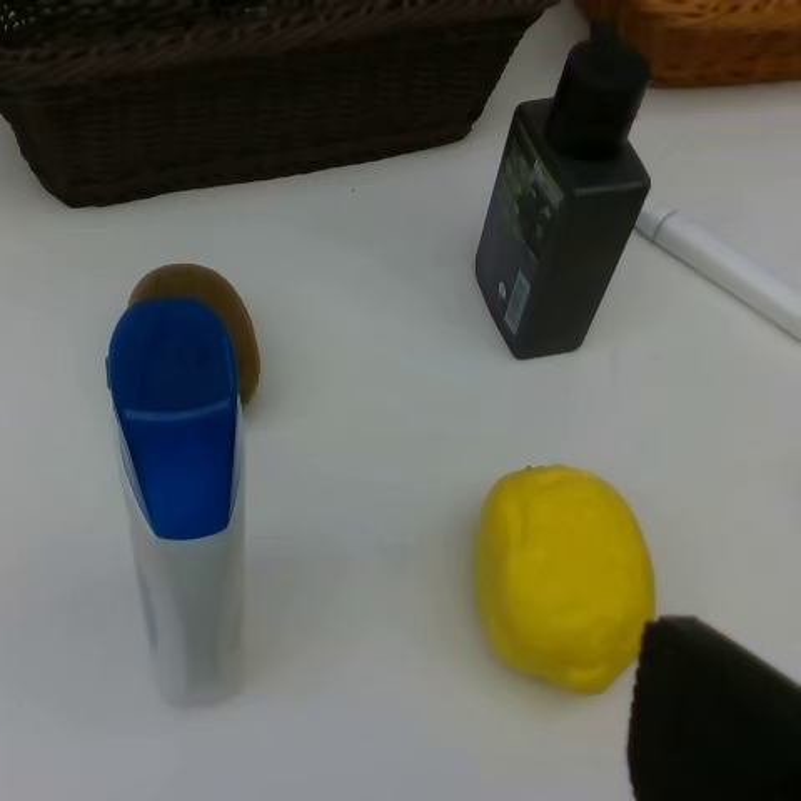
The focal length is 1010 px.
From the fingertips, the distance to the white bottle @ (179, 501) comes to 5.5 in.
